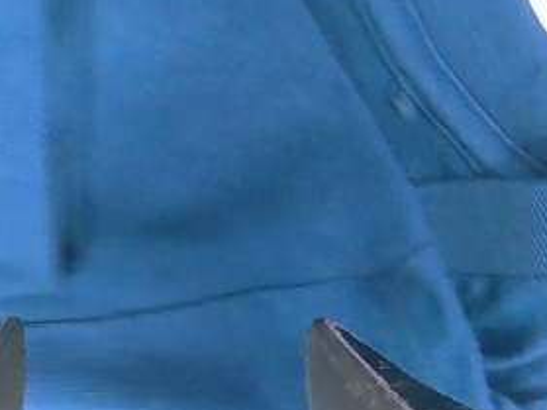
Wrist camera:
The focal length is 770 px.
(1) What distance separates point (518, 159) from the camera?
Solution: I'd say 16.8cm.
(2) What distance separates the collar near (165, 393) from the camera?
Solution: I'd say 18.8cm.
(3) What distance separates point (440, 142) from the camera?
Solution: I'd say 16.7cm.
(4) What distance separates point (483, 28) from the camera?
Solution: I'd say 15.6cm.
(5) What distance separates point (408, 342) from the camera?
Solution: I'd say 17.4cm.
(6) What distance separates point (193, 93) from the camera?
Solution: I'd say 16.0cm.
